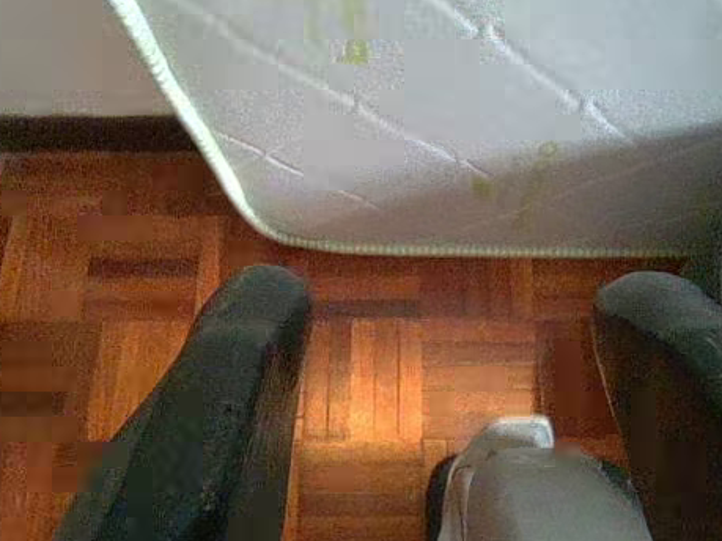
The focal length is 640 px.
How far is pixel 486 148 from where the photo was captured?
463 mm

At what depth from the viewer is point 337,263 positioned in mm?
708

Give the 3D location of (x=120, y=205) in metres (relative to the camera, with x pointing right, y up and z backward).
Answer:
(-0.277, 0.076, -0.760)

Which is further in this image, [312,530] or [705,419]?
[312,530]

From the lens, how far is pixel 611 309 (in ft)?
0.314

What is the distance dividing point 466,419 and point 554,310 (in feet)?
0.496

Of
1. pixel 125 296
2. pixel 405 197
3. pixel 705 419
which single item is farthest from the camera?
pixel 125 296

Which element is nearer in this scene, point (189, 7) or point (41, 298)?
point (189, 7)

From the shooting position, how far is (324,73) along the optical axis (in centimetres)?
38.0

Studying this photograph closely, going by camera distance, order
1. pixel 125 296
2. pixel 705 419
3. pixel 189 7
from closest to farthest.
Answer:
pixel 705 419
pixel 189 7
pixel 125 296

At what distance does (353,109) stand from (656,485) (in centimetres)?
36.5

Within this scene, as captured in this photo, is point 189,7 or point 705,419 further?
point 189,7

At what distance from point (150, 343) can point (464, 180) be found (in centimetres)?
38.9

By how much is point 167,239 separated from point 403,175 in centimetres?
34.1

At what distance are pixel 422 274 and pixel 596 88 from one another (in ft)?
1.128

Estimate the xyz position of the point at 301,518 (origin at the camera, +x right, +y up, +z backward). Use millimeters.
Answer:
(-57, -239, -621)

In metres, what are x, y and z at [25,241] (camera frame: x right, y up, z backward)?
(-0.382, 0.033, -0.757)

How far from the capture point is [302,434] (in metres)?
0.652

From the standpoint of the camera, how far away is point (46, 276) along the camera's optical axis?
73.9cm

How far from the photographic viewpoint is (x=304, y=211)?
1.923 feet

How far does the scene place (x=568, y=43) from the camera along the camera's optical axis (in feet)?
1.135

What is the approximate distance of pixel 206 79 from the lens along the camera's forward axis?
39.2 cm

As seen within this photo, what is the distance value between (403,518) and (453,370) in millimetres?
154
